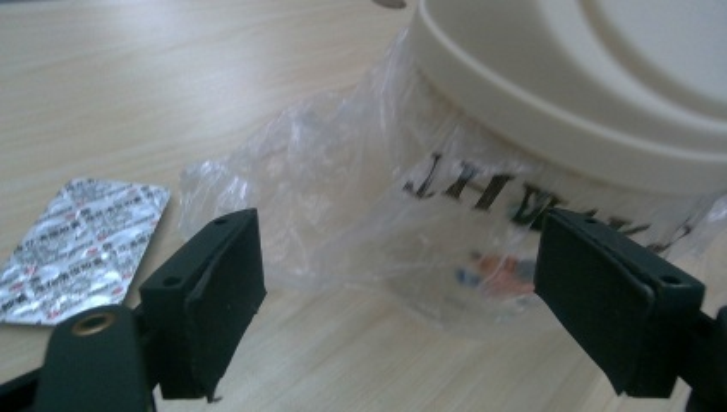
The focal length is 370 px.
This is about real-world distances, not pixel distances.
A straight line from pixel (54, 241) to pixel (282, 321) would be 12.1 cm long.
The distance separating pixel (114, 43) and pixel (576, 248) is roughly 37.9 cm.
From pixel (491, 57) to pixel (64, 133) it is 27.0 cm.
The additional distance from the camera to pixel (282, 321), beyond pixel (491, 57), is 7.9 cm.
